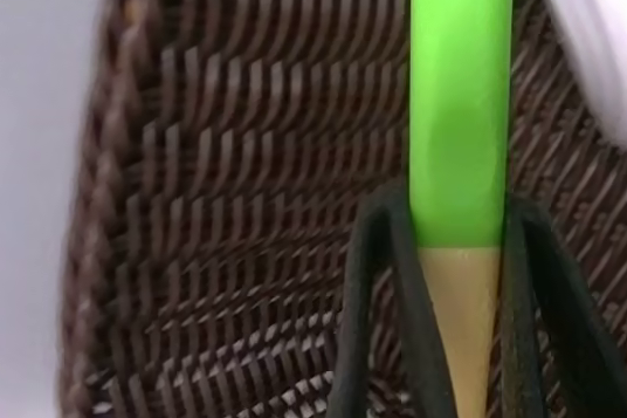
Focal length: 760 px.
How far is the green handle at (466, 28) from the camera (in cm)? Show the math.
Actual size: about 1.4 cm
Opposite edges: (411, 27), (510, 29)
Apparent size = sqrt((510 - 411)^2 + (29 - 27)^2) = 99 px
Distance from the camera = focal length * actual size / apparent size = 760 * 1.4 / 99 = 10.7 cm
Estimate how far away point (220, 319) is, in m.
0.227
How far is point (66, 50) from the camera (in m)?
0.167
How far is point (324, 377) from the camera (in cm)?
26.1
